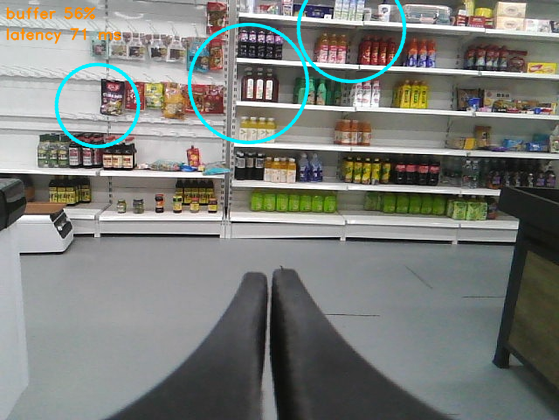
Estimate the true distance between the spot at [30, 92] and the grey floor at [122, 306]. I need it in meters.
Just about 2.01 m.
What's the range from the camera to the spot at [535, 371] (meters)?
Looks like 1.56 m.
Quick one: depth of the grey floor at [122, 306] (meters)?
That's 2.10 m.
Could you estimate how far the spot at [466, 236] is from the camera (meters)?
The spot at [466, 236] sits about 3.37 m away.
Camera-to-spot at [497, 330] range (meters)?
The depth is 2.08 m.
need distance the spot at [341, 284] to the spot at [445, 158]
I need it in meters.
My estimate is 1.69 m.
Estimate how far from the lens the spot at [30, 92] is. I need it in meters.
That's 3.22 m.
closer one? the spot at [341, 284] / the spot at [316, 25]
The spot at [341, 284] is the nearer one.
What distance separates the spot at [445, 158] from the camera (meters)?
It's 3.57 m away.
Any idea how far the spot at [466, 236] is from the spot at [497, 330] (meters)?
roughly 1.40 m
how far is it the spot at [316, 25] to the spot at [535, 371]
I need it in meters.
Approximately 2.49 m.
